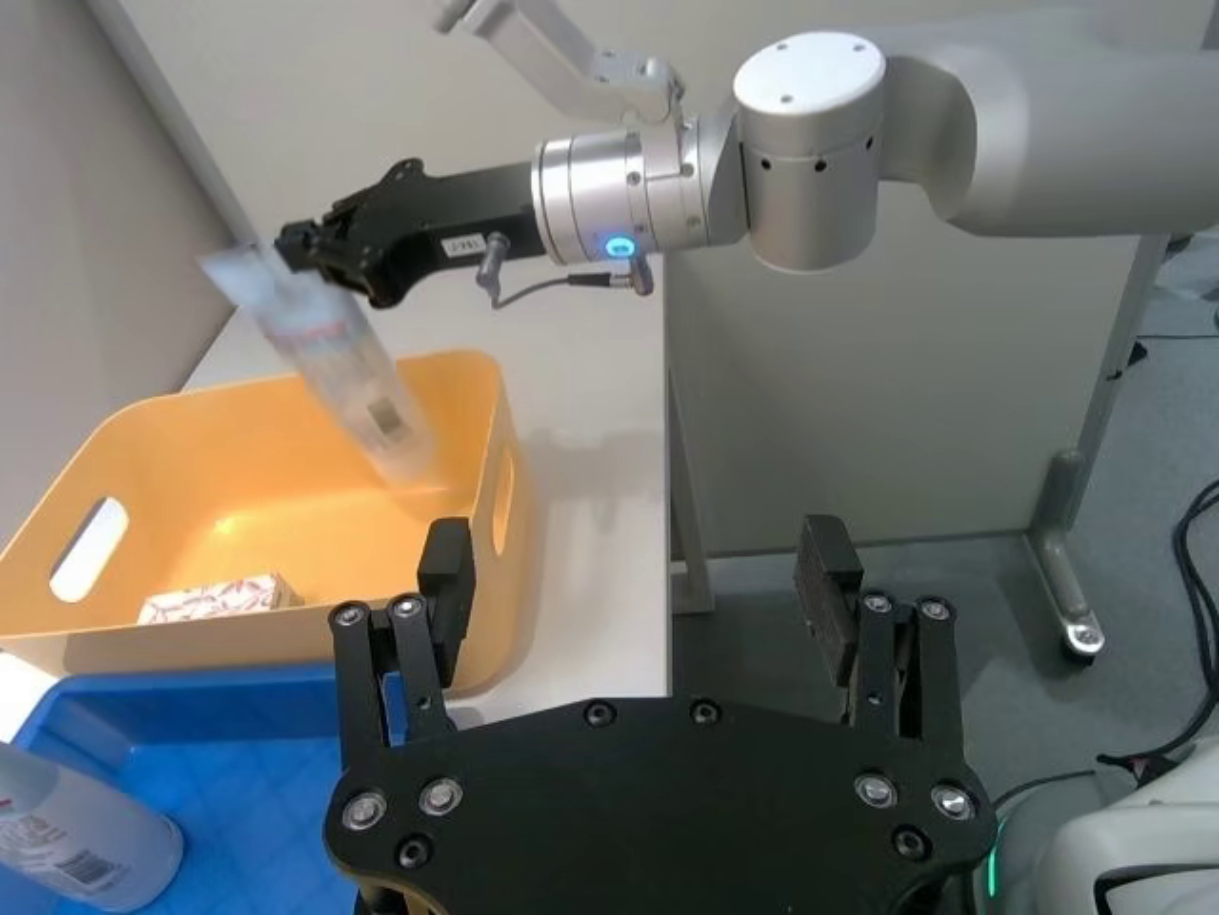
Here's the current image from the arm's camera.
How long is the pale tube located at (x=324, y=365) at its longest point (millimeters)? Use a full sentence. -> Physically, the pale tube located at (x=324, y=365) is about 161 millimetres in length.
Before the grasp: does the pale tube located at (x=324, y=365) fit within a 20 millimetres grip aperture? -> No
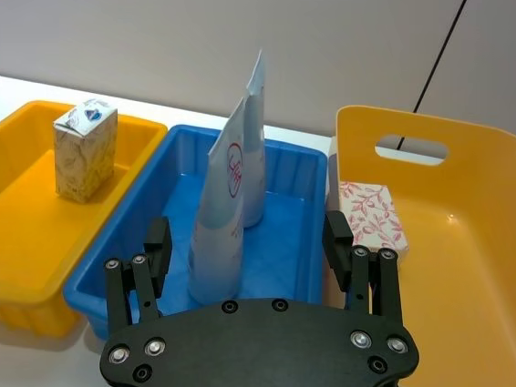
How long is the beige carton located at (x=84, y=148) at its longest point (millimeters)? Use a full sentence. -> Physically, the beige carton located at (x=84, y=148) is about 109 millimetres in length.
